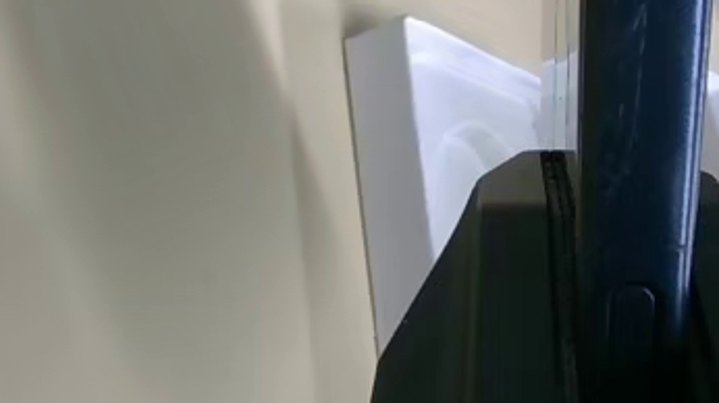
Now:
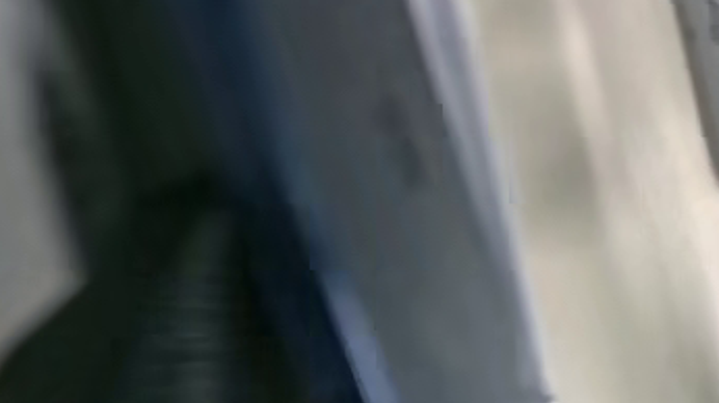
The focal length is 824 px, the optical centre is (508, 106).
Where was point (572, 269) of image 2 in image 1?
hidden
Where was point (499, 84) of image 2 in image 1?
hidden
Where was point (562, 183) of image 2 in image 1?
hidden
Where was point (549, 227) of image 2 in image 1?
hidden
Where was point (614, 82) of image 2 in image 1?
hidden
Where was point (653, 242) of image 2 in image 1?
hidden
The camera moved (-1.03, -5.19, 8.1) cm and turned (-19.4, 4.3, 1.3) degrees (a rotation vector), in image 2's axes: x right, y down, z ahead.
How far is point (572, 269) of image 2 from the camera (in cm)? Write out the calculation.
In image 1: hidden, so can't triangulate
Estimated depth ~ 25.3 cm
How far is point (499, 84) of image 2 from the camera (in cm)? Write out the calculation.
In image 1: hidden, so can't triangulate
Estimated depth ~ 23.1 cm
